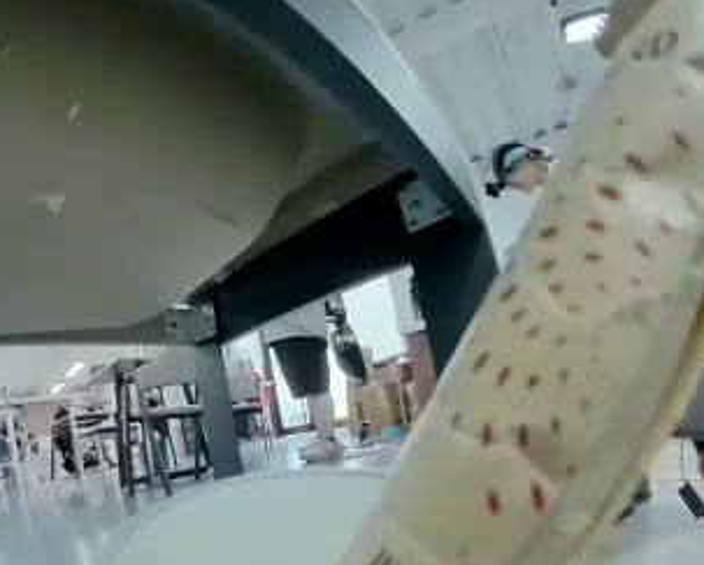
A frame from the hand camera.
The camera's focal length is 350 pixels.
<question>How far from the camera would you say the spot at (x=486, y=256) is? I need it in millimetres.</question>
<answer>264 mm.</answer>
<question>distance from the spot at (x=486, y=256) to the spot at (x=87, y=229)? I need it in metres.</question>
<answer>0.254 m.</answer>
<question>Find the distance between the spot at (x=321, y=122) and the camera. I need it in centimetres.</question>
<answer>25.7 cm.</answer>
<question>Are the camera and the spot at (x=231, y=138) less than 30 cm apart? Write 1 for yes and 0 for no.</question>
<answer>1</answer>
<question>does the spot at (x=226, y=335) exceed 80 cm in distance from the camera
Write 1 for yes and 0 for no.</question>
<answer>0</answer>
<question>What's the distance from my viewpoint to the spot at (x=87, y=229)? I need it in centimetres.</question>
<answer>15.6 cm.</answer>
